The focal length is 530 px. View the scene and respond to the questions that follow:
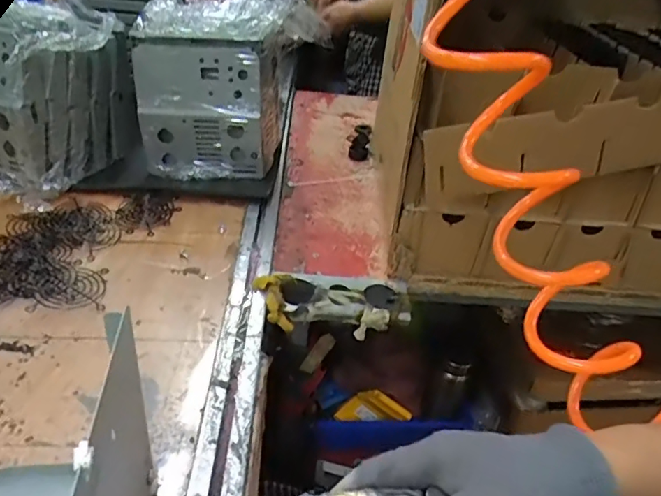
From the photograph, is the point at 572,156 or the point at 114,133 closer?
the point at 572,156

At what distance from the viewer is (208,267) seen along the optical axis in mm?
567

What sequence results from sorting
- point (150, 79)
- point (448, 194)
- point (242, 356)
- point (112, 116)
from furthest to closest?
point (112, 116), point (150, 79), point (448, 194), point (242, 356)

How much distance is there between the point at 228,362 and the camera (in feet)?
1.522

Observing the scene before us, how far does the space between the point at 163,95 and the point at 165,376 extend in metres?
0.341

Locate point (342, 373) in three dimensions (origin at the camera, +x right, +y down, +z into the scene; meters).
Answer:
(0.019, 0.195, 0.827)

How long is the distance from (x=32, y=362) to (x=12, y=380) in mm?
20

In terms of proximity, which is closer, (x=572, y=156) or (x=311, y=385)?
(x=572, y=156)

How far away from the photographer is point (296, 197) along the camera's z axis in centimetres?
69.0

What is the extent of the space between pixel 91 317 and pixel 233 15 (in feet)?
1.170

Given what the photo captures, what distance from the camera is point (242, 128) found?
64.6cm

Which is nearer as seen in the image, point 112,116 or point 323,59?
point 112,116

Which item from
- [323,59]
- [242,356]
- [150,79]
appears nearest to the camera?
[242,356]

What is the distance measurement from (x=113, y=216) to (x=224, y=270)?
0.165m

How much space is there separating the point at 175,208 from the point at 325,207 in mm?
187

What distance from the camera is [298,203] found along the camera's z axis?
67.9cm

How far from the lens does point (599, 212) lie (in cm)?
55.2

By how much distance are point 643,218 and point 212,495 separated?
19.46 inches

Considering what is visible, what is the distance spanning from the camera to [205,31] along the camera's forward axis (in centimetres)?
58.9

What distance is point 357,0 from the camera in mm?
976

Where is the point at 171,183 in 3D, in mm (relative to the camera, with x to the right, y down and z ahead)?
(-201, -82, 673)

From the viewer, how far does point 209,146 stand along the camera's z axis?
0.664 meters

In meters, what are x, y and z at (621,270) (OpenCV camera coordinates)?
(0.328, 0.025, 0.600)
